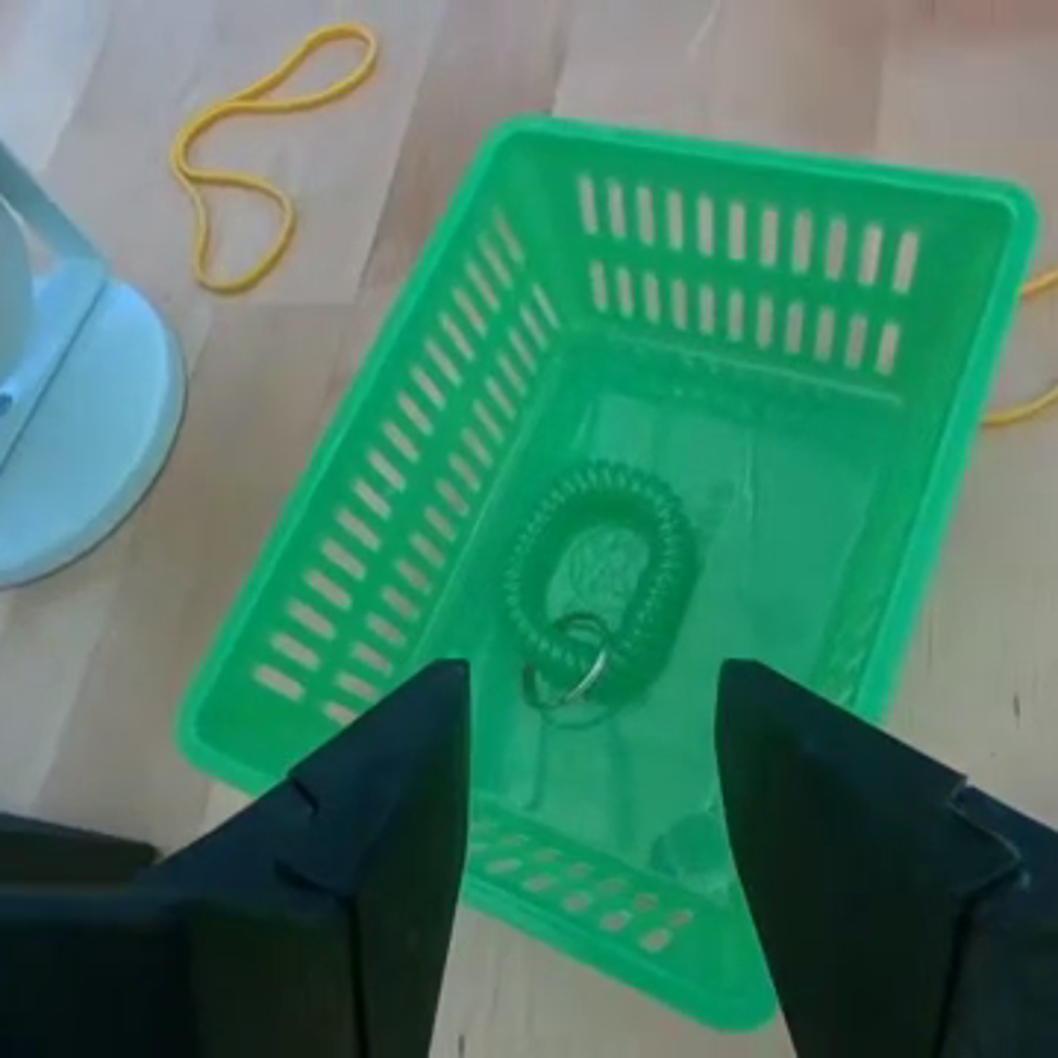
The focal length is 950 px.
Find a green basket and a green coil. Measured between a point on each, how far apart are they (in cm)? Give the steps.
Green basket: pixel (706, 312), depth ≈ 22.7 cm
Green coil: pixel (601, 498), depth ≈ 22.5 cm
Offset across the image ≈ 5.1 cm
Depth offset = 22.7 − 22.5 = 0.2 cm
Total distance = √(offset across the image² + depth offset²) = √(5.1² + 0.2²) = 5.1 cm
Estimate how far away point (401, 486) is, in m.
0.21
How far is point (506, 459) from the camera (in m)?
0.24
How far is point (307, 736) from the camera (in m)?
0.19
